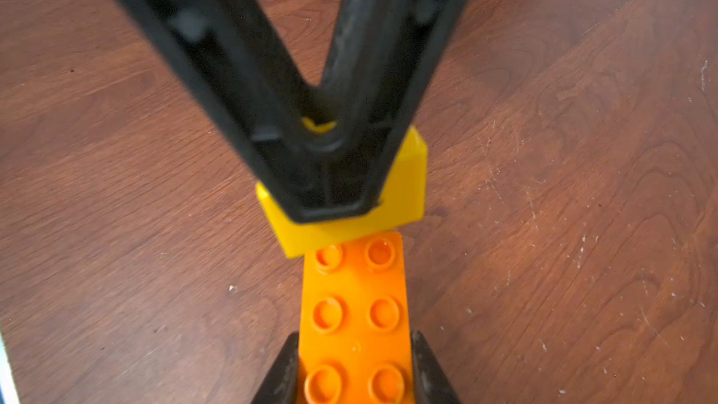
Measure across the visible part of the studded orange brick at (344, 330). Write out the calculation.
True size ≈ 3.1 cm
Endpoints: (299, 332), (408, 329)
Size in pixels = √((408 - 299)² + (332 - 329)²) = 109 px
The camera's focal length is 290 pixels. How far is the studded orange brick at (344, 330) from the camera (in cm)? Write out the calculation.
Distance from the camera = focal length × true size / size in pixels = 290 × 3.1 / 109 = 8.2 cm
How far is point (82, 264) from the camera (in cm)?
13.8
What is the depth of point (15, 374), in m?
0.118
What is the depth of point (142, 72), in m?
0.193
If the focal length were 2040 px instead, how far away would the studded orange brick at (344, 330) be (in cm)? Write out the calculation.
Distance from the camera = focal length × true size / size in pixels = 2040 × 3.1 / 109 = 58.0 cm
